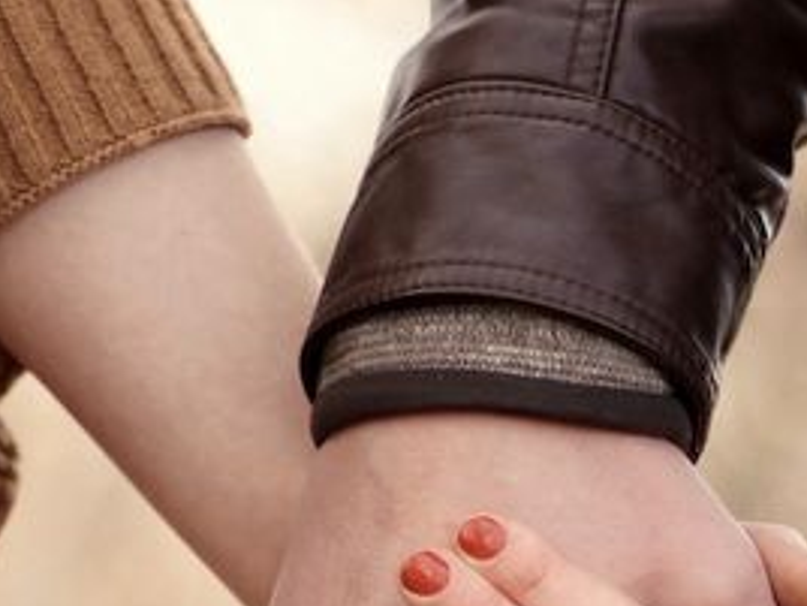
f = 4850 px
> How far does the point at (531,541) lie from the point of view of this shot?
118.4 cm
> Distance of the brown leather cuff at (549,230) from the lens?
119.3 cm
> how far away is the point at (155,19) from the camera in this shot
118.9 cm
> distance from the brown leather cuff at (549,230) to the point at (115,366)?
11.2 cm
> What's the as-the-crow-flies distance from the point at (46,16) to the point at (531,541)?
17.2 cm
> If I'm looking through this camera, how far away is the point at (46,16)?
117.0 cm
